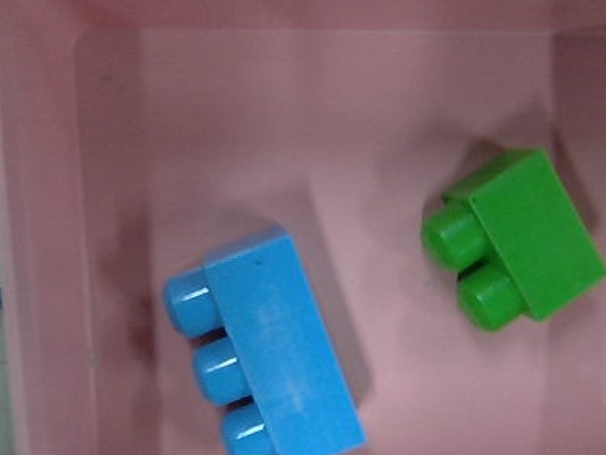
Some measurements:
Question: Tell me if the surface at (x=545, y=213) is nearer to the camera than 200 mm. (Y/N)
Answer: N

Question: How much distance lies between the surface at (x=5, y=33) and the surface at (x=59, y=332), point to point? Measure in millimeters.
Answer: 103 mm

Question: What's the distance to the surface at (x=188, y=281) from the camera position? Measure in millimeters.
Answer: 290 mm

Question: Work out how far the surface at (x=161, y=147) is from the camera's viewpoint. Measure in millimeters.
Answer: 307 mm

